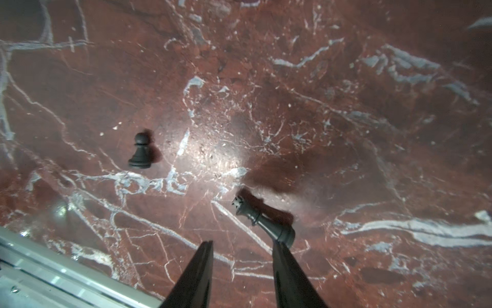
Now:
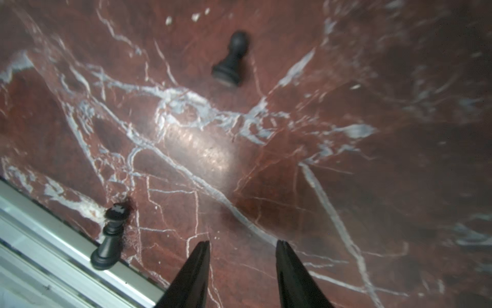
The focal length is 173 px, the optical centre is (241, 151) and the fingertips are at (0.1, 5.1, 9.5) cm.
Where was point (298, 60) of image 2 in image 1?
[182, 138]
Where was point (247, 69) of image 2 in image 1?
[155, 150]
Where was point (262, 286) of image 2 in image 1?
[224, 289]
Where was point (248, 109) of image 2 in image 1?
[166, 174]
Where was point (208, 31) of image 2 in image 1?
[125, 134]
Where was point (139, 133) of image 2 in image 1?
[110, 203]
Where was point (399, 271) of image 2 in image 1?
[310, 261]
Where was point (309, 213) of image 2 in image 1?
[232, 232]
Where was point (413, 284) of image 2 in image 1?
[325, 269]
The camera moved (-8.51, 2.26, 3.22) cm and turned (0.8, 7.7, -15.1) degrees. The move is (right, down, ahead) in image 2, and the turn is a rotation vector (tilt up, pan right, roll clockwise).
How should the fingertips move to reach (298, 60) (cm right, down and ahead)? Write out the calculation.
Same point in image 1: (182, 138)
Lens distortion: small
With the camera's turn undone = (182, 138) rotated by (-0.8, -7.7, 15.1) degrees = (161, 121)
Disparity in x = 161 - 298 = -137 px
Pixels from centre = 161 - 241 = -80 px
Depth = (focal length * move right - pixels from centre * move ahead) / disparity = (173 * (-8.51) - (-80) * 3.22) / (-137) = (-1472.23 - (-257.6)) / (-137) = -1214.63 / (-137) = 8.9 cm
Right of the camera: about 2.9 cm
Down from the camera: about -4.3 cm
From the fingertips = (right, down, depth) - fingertips = (2.9, -4.3, 8.9) - (0.1, 5.1, 9.5) = (2.8, -9.4, -0.6) cm
Would closing now pinch that exact spot? no
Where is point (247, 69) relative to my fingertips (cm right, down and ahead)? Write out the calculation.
Same point in image 1: (155, 150)
Lens distortion: small
With the camera's turn undone = (155, 150) rotated by (-0.8, -7.7, 15.1) degrees = (127, 125)
Disparity in x = 127 - 247 = -120 px
Pixels from centre = 127 - 241 = -114 px
Depth = (focal length * move right - pixels from centre * move ahead) / disparity = (173 * (-8.51) - (-114) * 3.22) / (-120) = (-1472.23 - (-367.08)) / (-120) = -1105.15 / (-120) = 9.2 cm
Right of the camera: about 0.4 cm
Down from the camera: about -4.0 cm
From the fingertips = (right, down, depth) - fingertips = (0.4, -4.0, 9.2) - (0.1, 5.1, 9.5) = (0.3, -9.1, -0.3) cm
Would closing now pinch that exact spot? no
